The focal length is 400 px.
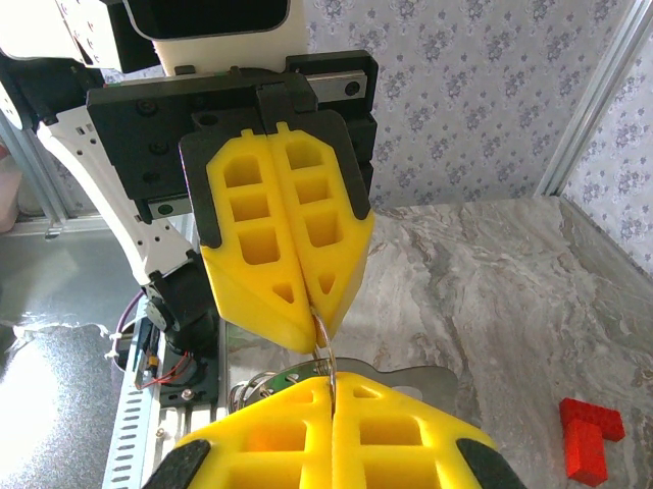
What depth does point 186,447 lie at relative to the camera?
0.205 feet

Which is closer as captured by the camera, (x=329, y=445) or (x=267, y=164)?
(x=329, y=445)

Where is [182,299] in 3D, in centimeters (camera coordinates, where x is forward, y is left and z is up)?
(44.9, 16.5, -6.1)

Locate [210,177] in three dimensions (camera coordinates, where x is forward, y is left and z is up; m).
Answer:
(0.115, 0.034, 0.019)

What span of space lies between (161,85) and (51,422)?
19.99 inches

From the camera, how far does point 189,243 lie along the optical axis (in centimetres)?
46.5

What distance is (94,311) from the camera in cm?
58.2

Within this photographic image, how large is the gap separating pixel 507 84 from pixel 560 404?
553 mm

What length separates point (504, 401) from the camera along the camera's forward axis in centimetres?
51.2

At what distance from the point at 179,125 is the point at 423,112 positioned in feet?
2.231

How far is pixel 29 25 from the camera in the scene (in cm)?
29.7

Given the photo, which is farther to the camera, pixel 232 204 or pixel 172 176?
pixel 172 176

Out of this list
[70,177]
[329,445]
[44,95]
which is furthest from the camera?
[70,177]

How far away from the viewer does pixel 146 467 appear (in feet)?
1.430

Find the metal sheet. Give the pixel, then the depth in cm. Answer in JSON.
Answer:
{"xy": [51, 408], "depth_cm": 47.7}

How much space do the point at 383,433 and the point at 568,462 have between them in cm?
51.5

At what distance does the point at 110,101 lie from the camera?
0.119 metres

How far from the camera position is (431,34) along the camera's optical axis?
64.4 cm
